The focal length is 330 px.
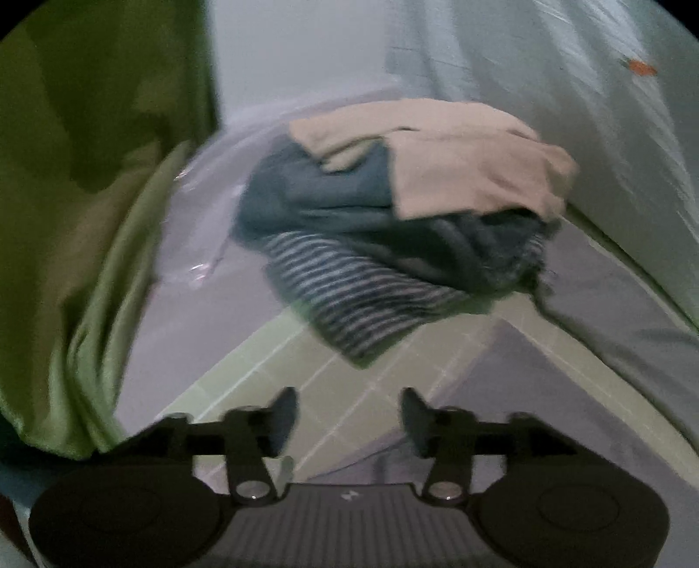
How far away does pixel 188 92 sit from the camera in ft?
1.081

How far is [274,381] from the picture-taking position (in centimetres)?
22.9

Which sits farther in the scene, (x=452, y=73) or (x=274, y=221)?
(x=452, y=73)

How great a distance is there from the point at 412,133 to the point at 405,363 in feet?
0.657

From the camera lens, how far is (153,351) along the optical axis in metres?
0.233

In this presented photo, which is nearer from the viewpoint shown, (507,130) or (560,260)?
(507,130)

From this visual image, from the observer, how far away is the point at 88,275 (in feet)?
0.860

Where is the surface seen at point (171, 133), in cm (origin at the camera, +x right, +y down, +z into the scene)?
(-25.4, -26.0, 35.0)

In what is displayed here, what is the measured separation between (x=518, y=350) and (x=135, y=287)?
1.161ft

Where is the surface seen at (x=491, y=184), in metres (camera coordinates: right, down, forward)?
(0.143, -0.137, 0.289)

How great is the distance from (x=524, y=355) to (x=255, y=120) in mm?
451

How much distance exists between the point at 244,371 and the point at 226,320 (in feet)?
0.176

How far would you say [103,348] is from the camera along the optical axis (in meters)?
0.211

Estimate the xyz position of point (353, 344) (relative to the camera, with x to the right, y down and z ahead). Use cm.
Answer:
(0.1, 2.0, 23.9)

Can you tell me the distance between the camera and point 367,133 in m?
0.279

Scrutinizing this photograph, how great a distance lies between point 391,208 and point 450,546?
0.258m

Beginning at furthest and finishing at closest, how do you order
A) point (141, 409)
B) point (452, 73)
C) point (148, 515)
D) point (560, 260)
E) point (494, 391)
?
point (452, 73) > point (560, 260) > point (494, 391) > point (141, 409) > point (148, 515)

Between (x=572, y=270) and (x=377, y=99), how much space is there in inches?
18.19

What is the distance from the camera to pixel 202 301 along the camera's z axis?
26.9cm

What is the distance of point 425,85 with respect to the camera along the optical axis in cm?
49.7

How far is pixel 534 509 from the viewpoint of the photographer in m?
0.048

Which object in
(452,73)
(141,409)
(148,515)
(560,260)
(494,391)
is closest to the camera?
(148,515)

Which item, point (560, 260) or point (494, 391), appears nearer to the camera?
point (494, 391)
